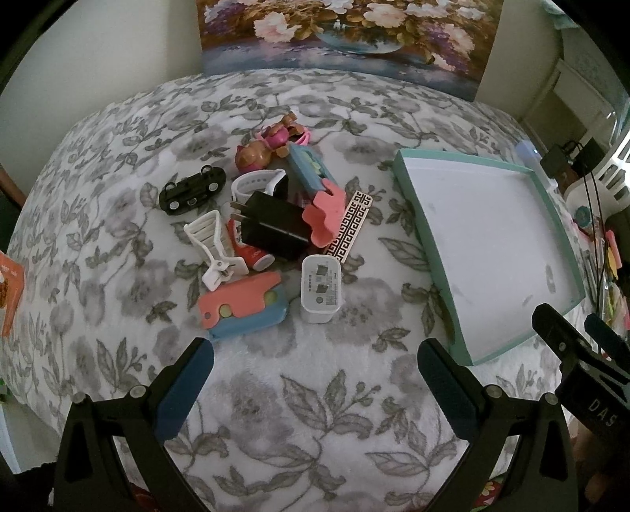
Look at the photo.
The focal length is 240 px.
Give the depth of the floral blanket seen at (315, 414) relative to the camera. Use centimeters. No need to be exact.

17cm

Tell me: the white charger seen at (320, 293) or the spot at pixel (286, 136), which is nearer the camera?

the white charger seen at (320, 293)

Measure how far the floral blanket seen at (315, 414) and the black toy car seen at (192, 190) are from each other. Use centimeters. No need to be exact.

23cm

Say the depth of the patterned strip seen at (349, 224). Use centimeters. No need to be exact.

21cm

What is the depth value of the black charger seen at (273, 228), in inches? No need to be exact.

7in

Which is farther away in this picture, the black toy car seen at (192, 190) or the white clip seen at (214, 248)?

the black toy car

